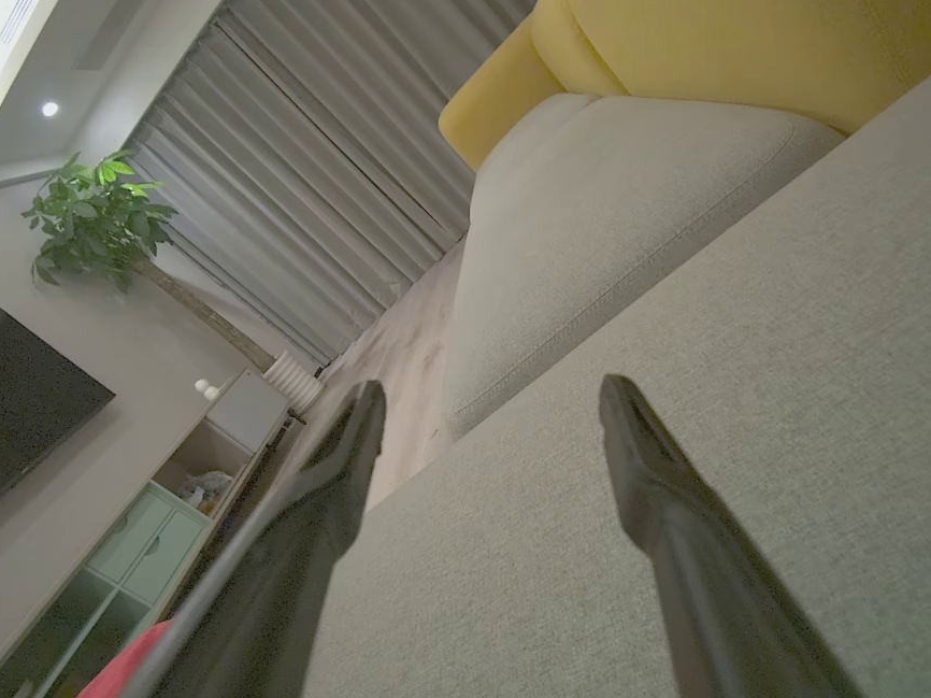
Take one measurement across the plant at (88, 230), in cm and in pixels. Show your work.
Physical size ≈ 71.5 cm
Opposite edges: (44, 281), (131, 183)
Size in the image = √((131 - 44)² + (281 - 183)²) = 131 px
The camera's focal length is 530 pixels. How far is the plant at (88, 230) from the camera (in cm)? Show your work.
Depth = focal length × physical size / size in the image = 530 × 71.5 / 131 = 289.3 cm
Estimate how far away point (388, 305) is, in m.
3.958
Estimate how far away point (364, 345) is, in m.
3.606
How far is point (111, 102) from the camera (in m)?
3.324
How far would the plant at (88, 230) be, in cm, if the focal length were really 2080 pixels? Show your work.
Depth = focal length × physical size / size in the image = 2080 × 71.5 / 131 = 1135.3 cm
